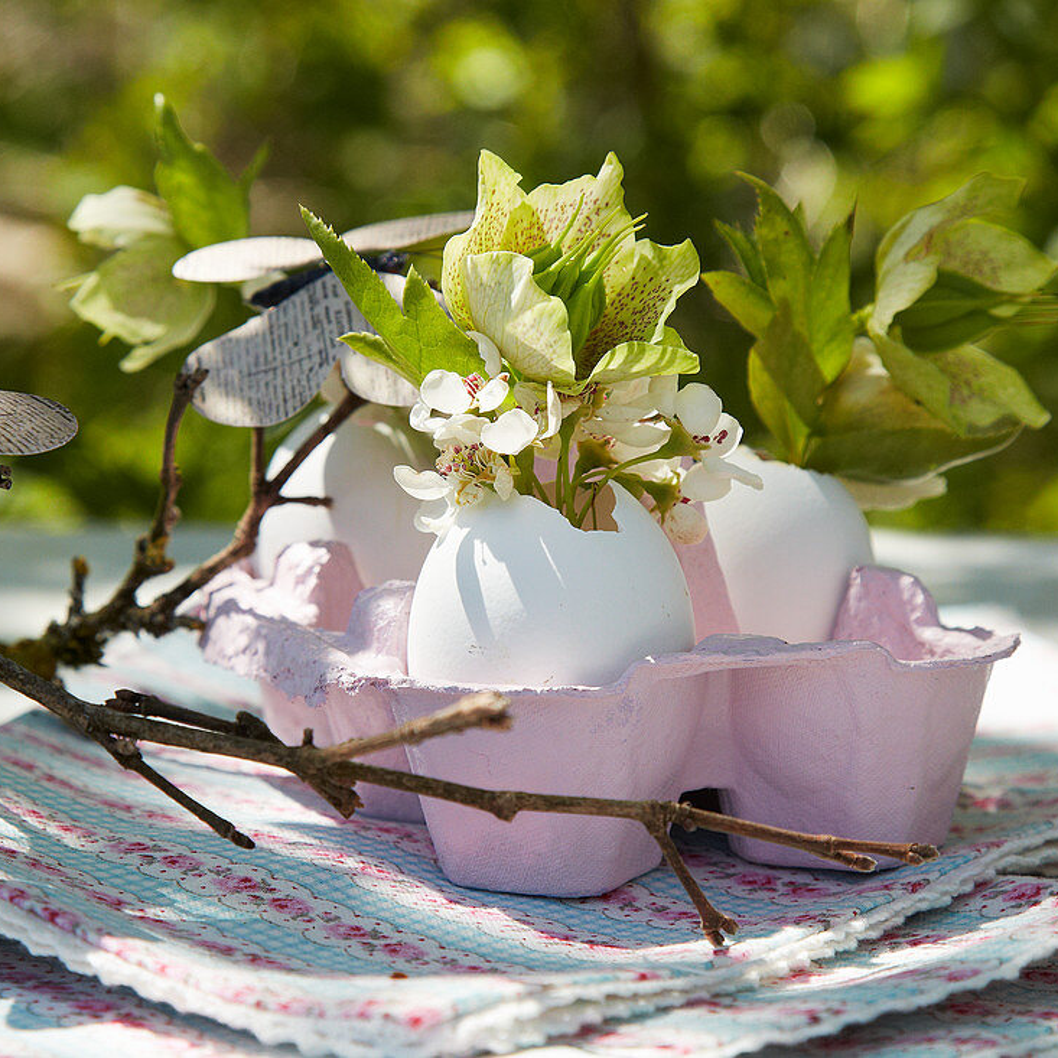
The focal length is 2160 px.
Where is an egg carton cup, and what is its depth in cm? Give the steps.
Position in the image: (632, 728)
Edges: (201, 645), (963, 746)
Apparent size = sqrt((963 - 201)^2 + (746 - 645)^2) = 769 px
Actual size: about 13.2 cm
Distance from the camera = focal length * actual size / apparent size = 2160 * 13.2 / 769 = 37.1 cm
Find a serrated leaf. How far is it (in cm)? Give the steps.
Position in the image: (393, 322)
Edges: (300, 211), (469, 374)
Apparent size = sqrt((469 - 300)^2 + (374 - 211)^2) = 235 px
Actual size: about 3.7 cm
Distance from the camera = focal length * actual size / apparent size = 2160 * 3.7 / 235 = 34.0 cm
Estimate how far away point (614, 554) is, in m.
0.350
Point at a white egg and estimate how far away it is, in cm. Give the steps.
Position in the image: (547, 598)
Edges: (410, 611), (683, 585)
Apparent size = sqrt((683 - 410)^2 + (611 - 585)^2) = 274 px
Actual size: about 4.4 cm
Distance from the camera = focal length * actual size / apparent size = 2160 * 4.4 / 274 = 34.7 cm
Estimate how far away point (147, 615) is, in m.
0.411
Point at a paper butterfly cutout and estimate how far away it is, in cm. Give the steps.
Position in the image: (299, 321)
Edges: (195, 397), (471, 214)
Apparent size = sqrt((471 - 195)^2 + (397 - 214)^2) = 331 px
Actual size: about 6.1 cm
Distance from the camera = focal length * actual size / apparent size = 2160 * 6.1 / 331 = 39.8 cm
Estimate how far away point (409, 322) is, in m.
0.345
